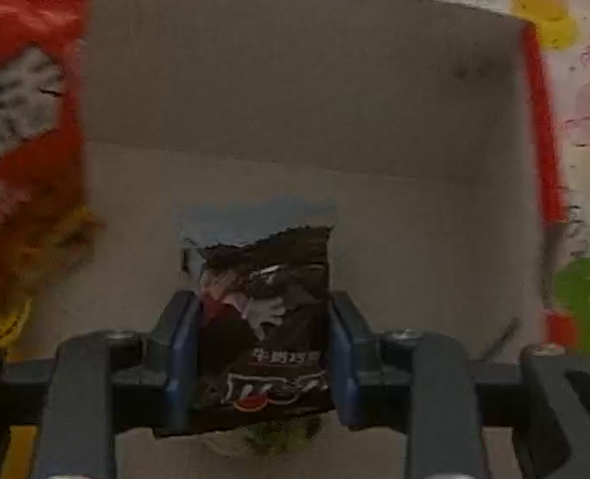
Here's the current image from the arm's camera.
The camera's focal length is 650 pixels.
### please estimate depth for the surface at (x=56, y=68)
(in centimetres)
16.6 cm or so.

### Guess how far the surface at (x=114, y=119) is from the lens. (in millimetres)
It's 301 mm away.

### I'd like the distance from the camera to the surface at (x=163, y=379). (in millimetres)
The surface at (x=163, y=379) sits about 101 mm away.

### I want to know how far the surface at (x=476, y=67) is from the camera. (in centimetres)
24.4 cm from the camera.

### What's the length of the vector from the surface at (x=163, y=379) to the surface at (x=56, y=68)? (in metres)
About 0.105 m apart.

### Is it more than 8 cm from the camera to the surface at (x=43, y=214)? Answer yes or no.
yes

